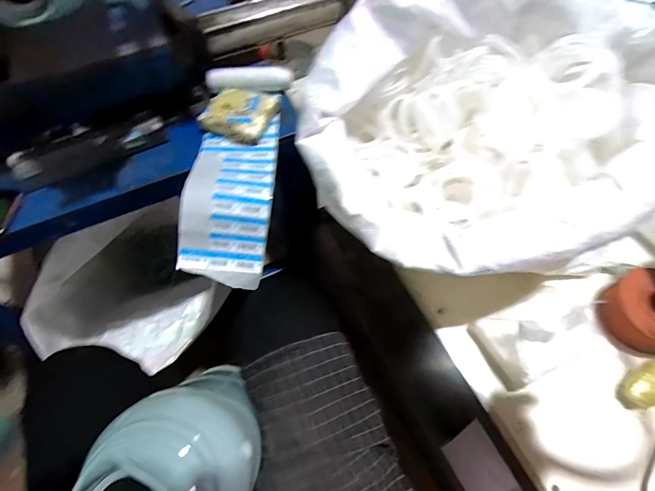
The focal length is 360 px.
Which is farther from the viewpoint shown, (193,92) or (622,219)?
(193,92)

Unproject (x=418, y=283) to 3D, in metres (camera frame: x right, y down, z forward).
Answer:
(0.127, 0.053, 0.504)

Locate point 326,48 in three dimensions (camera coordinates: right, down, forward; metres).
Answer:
(-0.002, -0.210, 0.386)

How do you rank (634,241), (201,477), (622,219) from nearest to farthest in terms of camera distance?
1. (201,477)
2. (622,219)
3. (634,241)

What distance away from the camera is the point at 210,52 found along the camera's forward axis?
23.00 inches

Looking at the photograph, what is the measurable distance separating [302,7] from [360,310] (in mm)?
721

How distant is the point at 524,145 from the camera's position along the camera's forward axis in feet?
1.291

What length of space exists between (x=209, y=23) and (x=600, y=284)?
0.698 metres

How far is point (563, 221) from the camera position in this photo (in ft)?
1.110

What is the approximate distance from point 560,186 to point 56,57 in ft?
2.279

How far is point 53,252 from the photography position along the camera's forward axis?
2.208ft

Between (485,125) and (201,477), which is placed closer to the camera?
(201,477)

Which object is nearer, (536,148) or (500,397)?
(536,148)

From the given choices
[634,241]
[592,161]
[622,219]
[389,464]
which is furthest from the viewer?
[634,241]

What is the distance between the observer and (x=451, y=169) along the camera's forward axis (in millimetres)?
399

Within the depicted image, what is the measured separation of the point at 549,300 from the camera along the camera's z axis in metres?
0.446

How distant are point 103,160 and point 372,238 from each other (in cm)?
42.8

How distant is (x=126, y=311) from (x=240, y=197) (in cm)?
62.3

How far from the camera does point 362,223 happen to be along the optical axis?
0.366 meters

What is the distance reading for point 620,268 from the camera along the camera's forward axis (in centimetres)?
50.5

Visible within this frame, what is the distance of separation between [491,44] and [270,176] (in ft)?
1.019

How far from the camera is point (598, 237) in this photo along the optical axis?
33.1 centimetres

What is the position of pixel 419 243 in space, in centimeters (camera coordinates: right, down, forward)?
(9.1, -0.2, 35.9)
